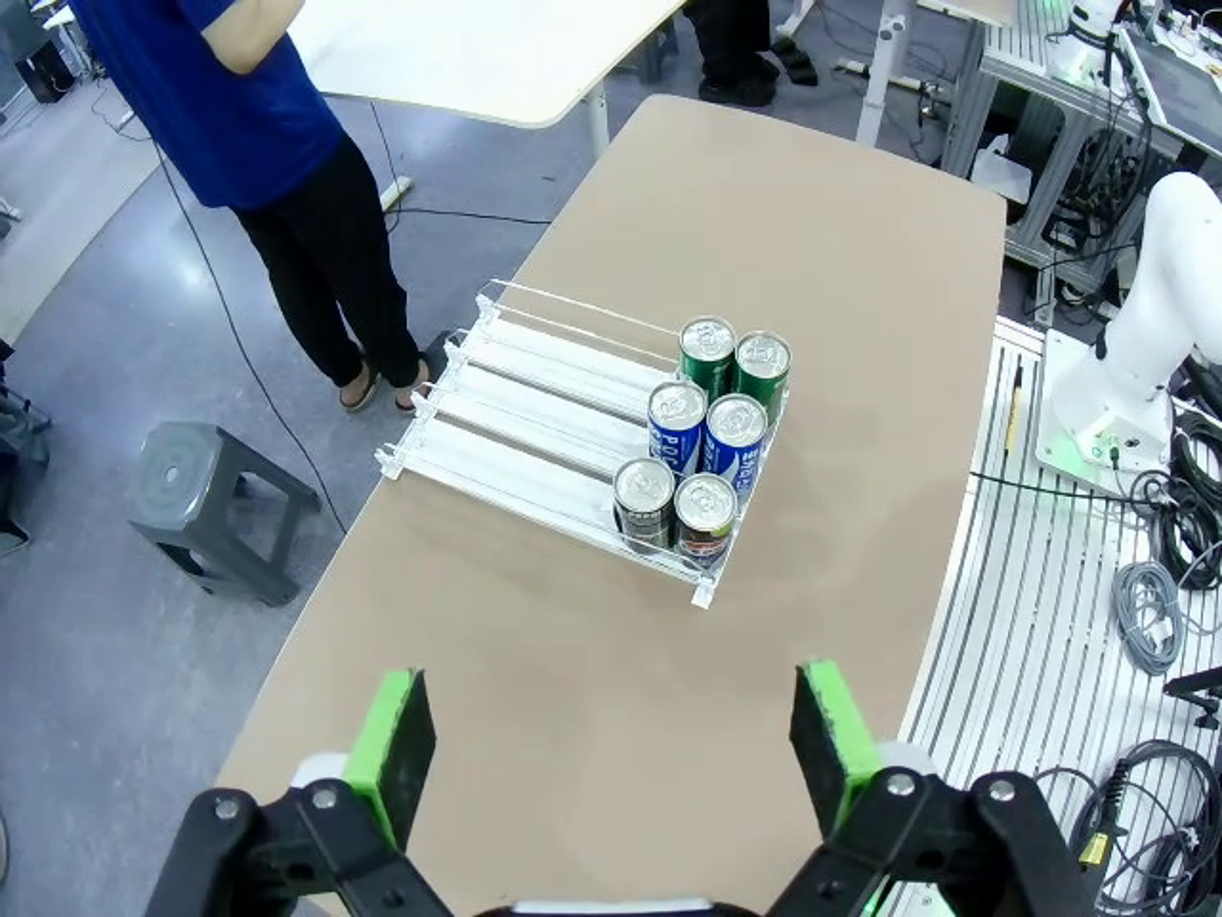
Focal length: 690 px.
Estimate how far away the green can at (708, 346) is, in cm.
65.5
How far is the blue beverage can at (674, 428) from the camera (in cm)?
58.6
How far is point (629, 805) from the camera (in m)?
0.570
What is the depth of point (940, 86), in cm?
238.6
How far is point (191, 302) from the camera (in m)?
2.109
